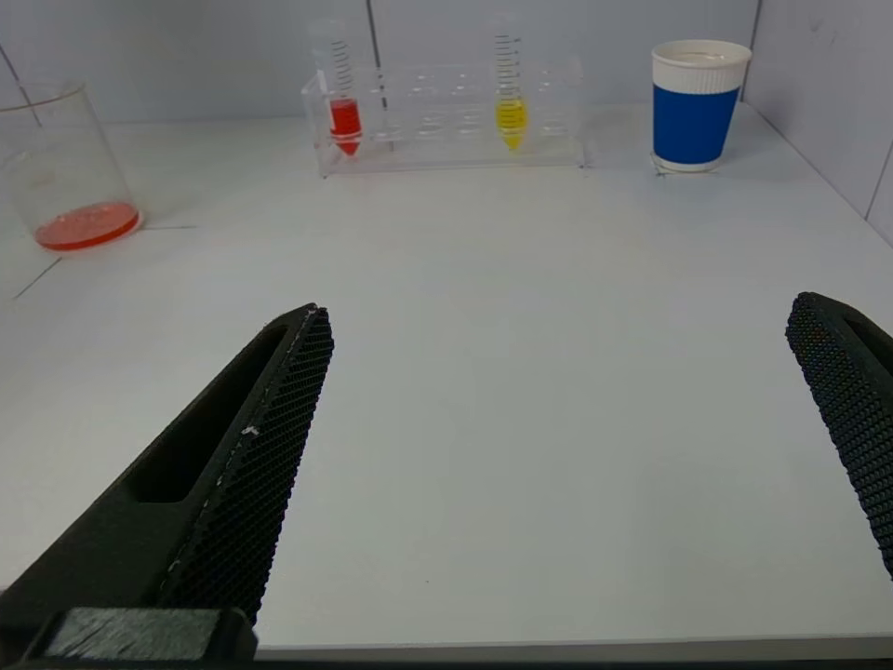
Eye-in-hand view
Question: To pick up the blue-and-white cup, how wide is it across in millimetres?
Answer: 63

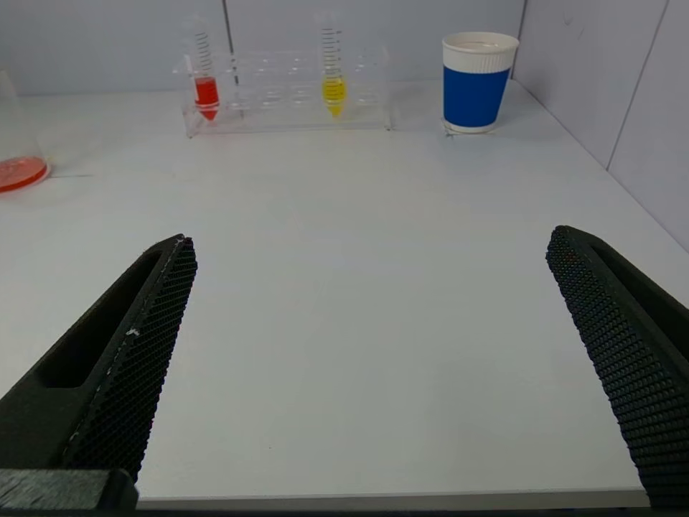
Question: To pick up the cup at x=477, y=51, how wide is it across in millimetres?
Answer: 64

